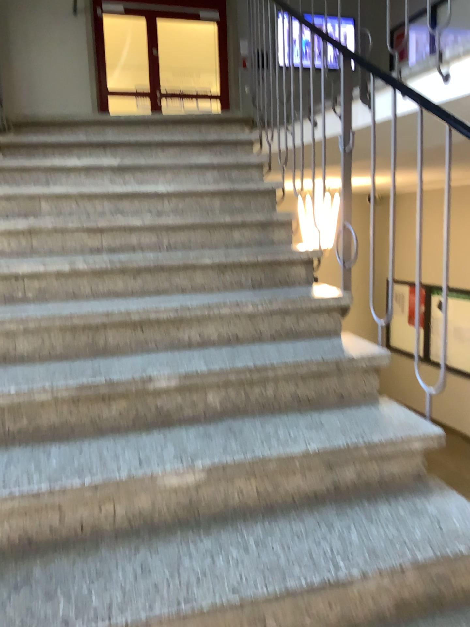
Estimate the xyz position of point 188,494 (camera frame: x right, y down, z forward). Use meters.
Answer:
(-0.12, 0.51, 1.42)

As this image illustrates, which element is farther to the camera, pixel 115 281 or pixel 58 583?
pixel 115 281

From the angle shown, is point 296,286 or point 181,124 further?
point 181,124

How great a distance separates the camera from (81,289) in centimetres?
218

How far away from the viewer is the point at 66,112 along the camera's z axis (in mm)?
3496

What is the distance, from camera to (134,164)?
3.01m

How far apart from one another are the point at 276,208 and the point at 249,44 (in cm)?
166

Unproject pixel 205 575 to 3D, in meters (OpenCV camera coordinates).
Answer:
(-0.06, 0.60, 1.17)

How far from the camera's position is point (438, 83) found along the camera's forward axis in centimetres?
244

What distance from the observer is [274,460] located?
1459 millimetres

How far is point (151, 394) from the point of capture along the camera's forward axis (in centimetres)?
165

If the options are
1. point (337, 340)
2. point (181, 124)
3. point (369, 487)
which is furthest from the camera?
point (181, 124)

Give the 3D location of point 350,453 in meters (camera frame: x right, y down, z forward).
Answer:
(0.33, 0.41, 1.48)

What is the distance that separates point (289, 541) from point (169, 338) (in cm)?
87

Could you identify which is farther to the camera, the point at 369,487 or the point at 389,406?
the point at 389,406

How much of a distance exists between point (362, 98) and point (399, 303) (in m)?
1.60

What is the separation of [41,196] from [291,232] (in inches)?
50.5

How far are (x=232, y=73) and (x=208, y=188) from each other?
4.86 feet

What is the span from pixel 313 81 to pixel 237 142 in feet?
1.88

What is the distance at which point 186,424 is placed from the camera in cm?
167

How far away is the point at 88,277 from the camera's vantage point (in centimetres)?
217

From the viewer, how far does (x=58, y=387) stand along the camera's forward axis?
1612mm

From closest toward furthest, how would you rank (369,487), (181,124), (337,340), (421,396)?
(369,487) → (421,396) → (337,340) → (181,124)
